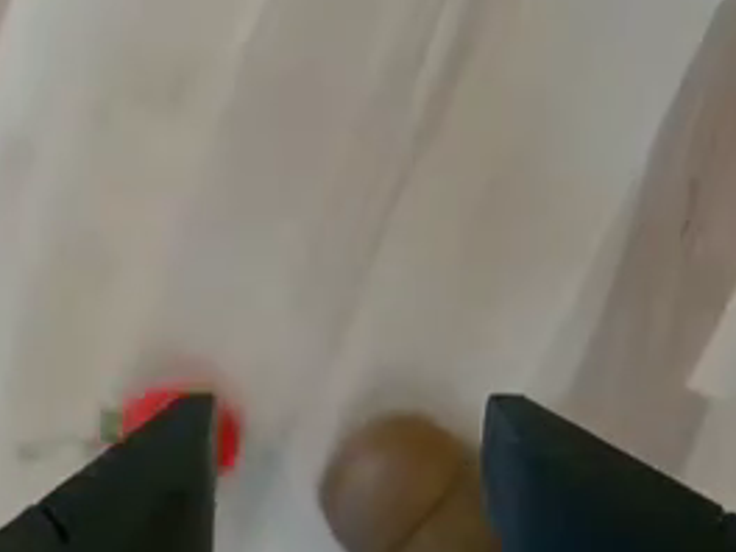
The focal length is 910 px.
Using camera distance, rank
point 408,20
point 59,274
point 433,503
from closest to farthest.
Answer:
1. point 433,503
2. point 408,20
3. point 59,274

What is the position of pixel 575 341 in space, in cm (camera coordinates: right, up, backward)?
(6.8, -2.2, -30.5)

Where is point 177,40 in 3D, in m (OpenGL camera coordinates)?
(-0.066, 0.081, -0.306)

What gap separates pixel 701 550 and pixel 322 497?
9.23 inches

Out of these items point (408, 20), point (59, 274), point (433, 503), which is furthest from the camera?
point (59, 274)

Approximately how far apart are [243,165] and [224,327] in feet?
0.188

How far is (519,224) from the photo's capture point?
30.2 cm

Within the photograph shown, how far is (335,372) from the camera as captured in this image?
31.5 centimetres

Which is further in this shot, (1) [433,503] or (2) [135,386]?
(2) [135,386]

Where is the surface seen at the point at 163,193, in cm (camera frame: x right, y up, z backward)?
(-7.2, 2.9, -31.4)

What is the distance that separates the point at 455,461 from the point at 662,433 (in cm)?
7.3

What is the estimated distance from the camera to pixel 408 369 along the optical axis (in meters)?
0.312

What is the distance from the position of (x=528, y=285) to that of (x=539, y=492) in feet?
0.717

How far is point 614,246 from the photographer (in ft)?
0.982

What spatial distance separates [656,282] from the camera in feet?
0.982

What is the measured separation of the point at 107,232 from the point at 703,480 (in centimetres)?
22.0

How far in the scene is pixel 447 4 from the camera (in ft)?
0.968

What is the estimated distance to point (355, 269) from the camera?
310 mm

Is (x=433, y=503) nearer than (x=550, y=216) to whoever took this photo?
Yes

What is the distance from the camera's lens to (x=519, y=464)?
9.3 cm

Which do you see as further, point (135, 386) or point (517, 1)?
point (135, 386)

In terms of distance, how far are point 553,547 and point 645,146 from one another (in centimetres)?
22.8

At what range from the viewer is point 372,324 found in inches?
12.27
